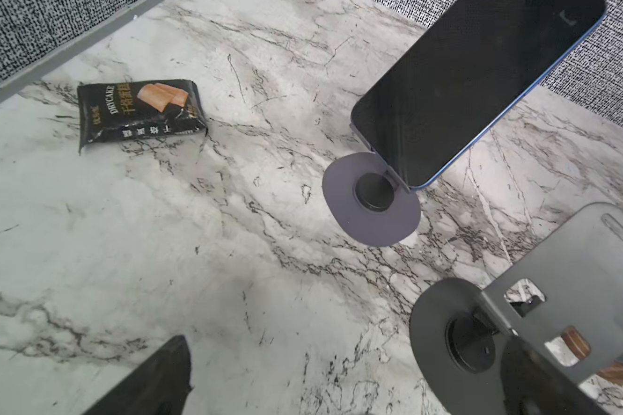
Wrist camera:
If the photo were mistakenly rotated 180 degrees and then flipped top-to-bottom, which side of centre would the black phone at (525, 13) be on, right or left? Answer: left
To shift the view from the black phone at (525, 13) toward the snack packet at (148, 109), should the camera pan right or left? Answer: left
